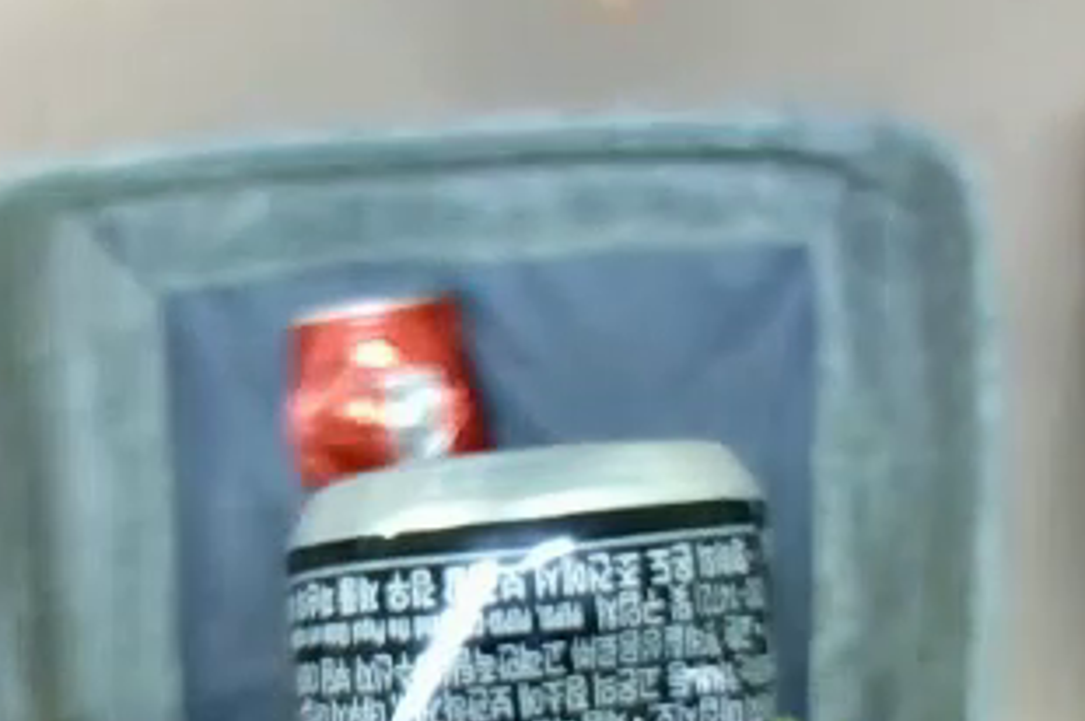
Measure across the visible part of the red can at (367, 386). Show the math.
True span ≈ 5.2 cm
Opposite edges: (287, 404), (468, 364)
Span in the image = √((468 - 287)² + (404 - 364)²) = 185 px
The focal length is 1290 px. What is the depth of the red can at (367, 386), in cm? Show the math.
Distance from the camera = focal length · true span / span in the image = 1290 · 5.2 / 185 = 36.3 cm
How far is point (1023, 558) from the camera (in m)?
0.386
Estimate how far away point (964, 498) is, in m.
0.325
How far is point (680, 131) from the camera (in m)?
0.317
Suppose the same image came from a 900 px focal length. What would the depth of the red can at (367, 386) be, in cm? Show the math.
Distance from the camera = focal length · true span / span in the image = 900 · 5.2 / 185 = 25.3 cm
